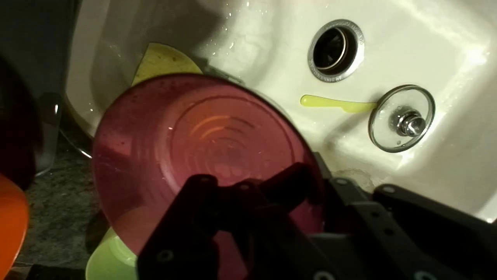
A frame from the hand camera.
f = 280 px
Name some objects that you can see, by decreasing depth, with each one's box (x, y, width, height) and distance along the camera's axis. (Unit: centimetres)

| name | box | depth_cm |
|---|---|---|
| white sink | [67, 0, 430, 220] | 56.6 |
| yellow-green plastic knife | [301, 95, 76, 18] | 54.9 |
| metal sink drain | [308, 19, 57, 63] | 52.7 |
| yellow sponge | [132, 43, 70, 43] | 29.1 |
| orange bowl | [0, 174, 29, 105] | 17.7 |

